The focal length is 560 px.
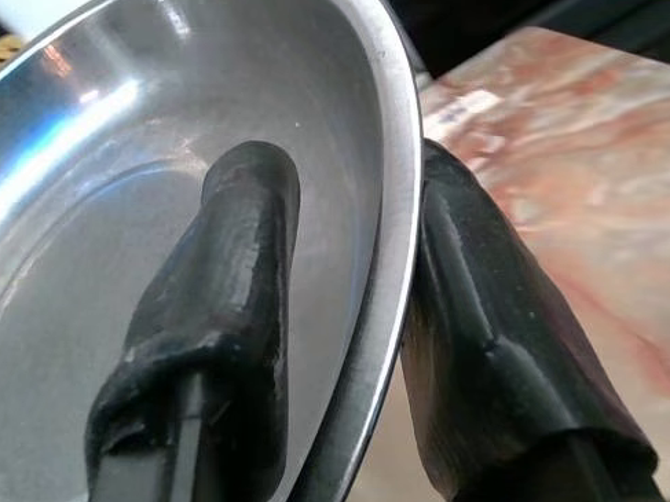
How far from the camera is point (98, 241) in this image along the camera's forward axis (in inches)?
6.70

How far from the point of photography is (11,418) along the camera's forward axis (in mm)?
149

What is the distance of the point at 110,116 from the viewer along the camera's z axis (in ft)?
0.605

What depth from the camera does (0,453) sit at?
144 mm

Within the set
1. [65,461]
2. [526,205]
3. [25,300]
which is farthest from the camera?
[526,205]

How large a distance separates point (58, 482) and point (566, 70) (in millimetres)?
585

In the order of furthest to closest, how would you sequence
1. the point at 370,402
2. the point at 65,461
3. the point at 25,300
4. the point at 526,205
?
1. the point at 526,205
2. the point at 25,300
3. the point at 65,461
4. the point at 370,402

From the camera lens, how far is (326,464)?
0.204 feet

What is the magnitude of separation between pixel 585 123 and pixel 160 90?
36.4 centimetres

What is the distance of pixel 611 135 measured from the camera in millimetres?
391

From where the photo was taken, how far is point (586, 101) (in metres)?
0.466

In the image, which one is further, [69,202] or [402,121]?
[69,202]

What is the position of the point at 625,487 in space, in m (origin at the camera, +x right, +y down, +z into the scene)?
(0.034, 0.028, 0.068)

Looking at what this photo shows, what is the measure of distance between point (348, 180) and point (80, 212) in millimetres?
111

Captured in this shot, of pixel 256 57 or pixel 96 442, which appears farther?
pixel 256 57

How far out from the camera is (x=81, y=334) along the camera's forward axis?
0.154 meters

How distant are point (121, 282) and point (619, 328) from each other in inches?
7.87

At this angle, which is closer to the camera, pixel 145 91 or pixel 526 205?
pixel 145 91

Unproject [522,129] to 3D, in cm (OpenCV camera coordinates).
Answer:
(16.9, -11.0, 49.9)

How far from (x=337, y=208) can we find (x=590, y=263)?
216 millimetres

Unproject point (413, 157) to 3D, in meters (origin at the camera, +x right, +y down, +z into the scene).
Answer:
(0.010, -0.012, 0.072)

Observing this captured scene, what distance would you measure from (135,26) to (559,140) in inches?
14.13

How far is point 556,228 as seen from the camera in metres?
0.334
